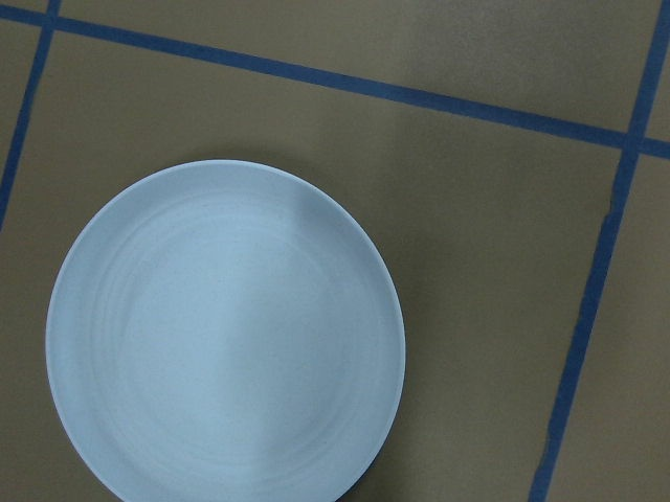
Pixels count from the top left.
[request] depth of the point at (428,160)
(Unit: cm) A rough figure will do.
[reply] Roughly 31 centimeters.
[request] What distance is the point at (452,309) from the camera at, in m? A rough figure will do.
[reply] Roughly 0.30 meters.
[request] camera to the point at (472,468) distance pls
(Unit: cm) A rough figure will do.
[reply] Roughly 30 centimeters.
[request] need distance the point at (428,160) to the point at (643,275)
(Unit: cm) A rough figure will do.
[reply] Roughly 14 centimeters.
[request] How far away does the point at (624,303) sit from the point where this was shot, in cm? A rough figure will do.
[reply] Roughly 29 centimeters.
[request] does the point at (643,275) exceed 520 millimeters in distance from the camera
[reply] No.
